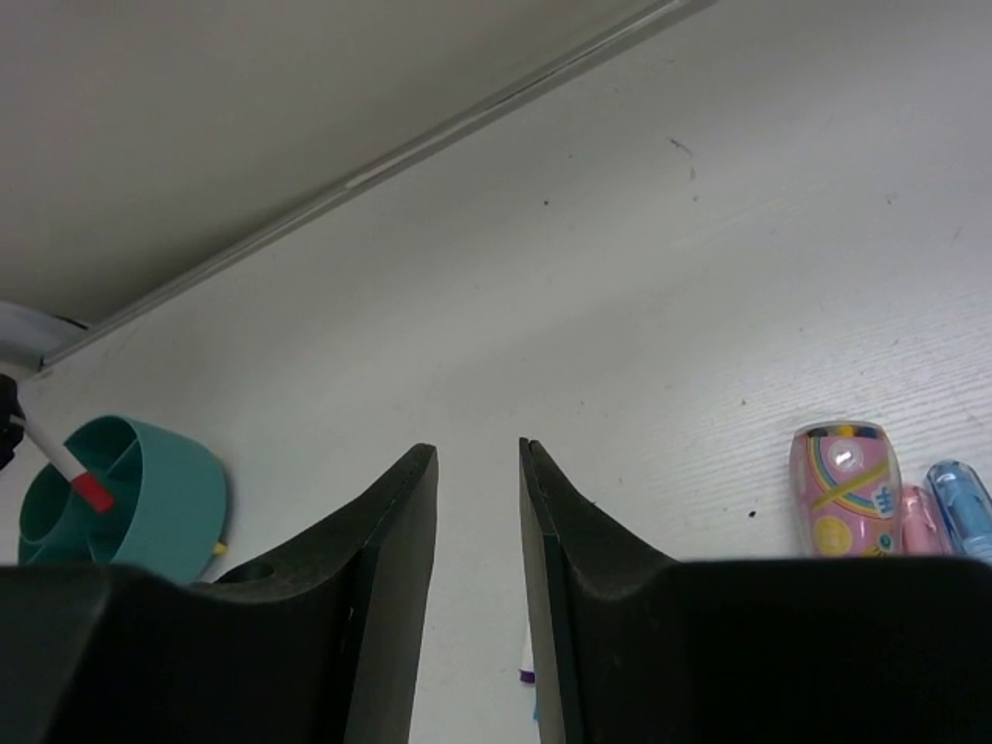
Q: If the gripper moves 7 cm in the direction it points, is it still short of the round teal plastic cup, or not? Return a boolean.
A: true
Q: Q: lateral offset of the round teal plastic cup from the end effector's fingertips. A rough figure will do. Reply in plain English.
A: 25 cm to the left, approximately.
